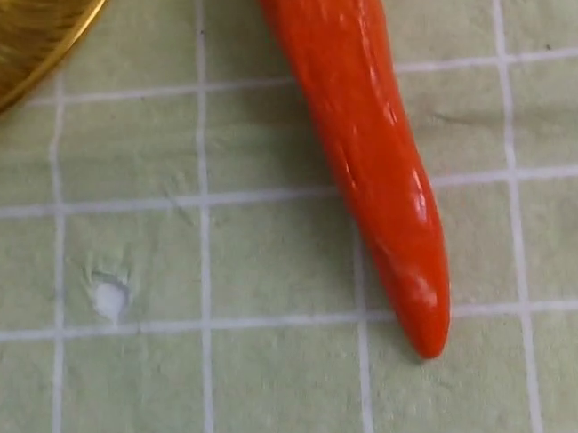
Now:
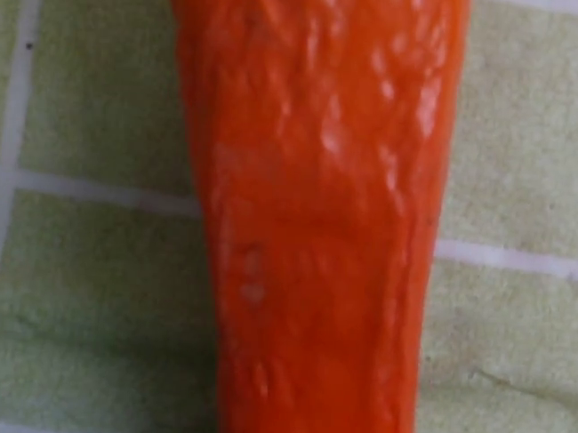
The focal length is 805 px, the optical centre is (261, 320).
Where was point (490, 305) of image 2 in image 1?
[434, 89]
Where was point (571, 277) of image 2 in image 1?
[472, 66]
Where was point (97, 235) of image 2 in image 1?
[243, 103]
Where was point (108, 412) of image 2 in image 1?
[265, 178]
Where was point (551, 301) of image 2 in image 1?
[465, 80]
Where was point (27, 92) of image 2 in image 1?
[202, 52]
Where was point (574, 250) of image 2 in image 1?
[470, 53]
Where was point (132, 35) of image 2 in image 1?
[241, 17]
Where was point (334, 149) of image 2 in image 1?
[325, 6]
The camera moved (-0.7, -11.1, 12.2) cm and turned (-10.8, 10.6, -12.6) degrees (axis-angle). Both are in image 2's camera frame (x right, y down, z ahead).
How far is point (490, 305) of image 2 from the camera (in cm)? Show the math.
Match in image 1: (434, 89)
Lens distortion: small
With the camera's turn undone = (434, 89) rotated by (10.8, -10.6, 12.6) degrees = (355, -46)
Parallax in y = -46 - 305 = -351 px
Pixels from centre = -46 - 320 = -366 px
Depth = (focal length · move down - pixels from centre · move ahead) / parallax = (805 · (-11.1) - (-366) · 12.2) / (-351) = (-8935.5 - (-4465.2)) / (-351) = -4470.3 / (-351) = 12.7 cm
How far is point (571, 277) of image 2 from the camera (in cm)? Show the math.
Match in image 1: (472, 66)
Lens distortion: small
With the camera's turn undone = (472, 66) rotated by (10.8, -10.6, 12.6) degrees = (398, -59)
Parallax in y = -59 - 277 = -336 px
Pixels from centre = -59 - 320 = -379 px
Depth = (focal length · move down - pixels from centre · move ahead) / parallax = (805 · (-11.1) - (-379) · 12.2) / (-336) = (-8935.5 - (-4623.8)) / (-336) = -4311.7 / (-336) = 12.8 cm
